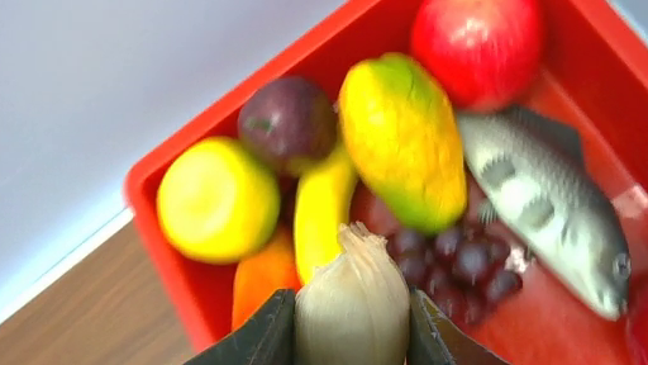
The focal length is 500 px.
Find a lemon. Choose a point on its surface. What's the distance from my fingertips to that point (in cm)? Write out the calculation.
Where the fingertips would meet: pixel (351, 301), depth ≈ 14.9 cm
Lemon: pixel (217, 194), depth ≈ 28.5 cm
Forward = object depth - fingertip depth = 28.5 - 14.9 = 13.6 cm
Right of the fingertips ≈ -7.8 cm
Down from the fingertips ≈ -4.5 cm
Straight-line distance = √(forward² + right² + down²) = √(13.6² + (-7.8)² + (-4.5)²) = 16.3 cm
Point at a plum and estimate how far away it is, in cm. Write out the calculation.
Location: (287, 119)
Edges: (257, 90), (324, 158)
Span in pixels = √((324 - 257)² + (158 - 90)²) = 95 px
Physical span ≈ 5.2 cm
Distance from the camera = focal length × physical span / span in pixels = 500 × 5.2 / 95 = 27.4 cm
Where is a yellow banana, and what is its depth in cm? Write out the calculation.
Location: (327, 185)
Edges: (296, 206), (348, 217)
Span in pixels = √((348 - 296)² + (217 - 206)²) = 53 px
Physical span ≈ 3.3 cm
Distance from the camera = focal length × physical span / span in pixels = 500 × 3.3 / 53 = 31.1 cm
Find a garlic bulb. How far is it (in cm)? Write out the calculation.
Location: (352, 308)
Edges: (295, 349), (406, 349)
Span in pixels = 406 - 295 = 111 px
Physical span ≈ 2.8 cm
Distance from the camera = focal length × physical span / span in pixels = 500 × 2.8 / 111 = 12.6 cm
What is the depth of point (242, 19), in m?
0.33
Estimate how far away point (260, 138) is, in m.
0.27
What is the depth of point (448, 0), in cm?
27.6
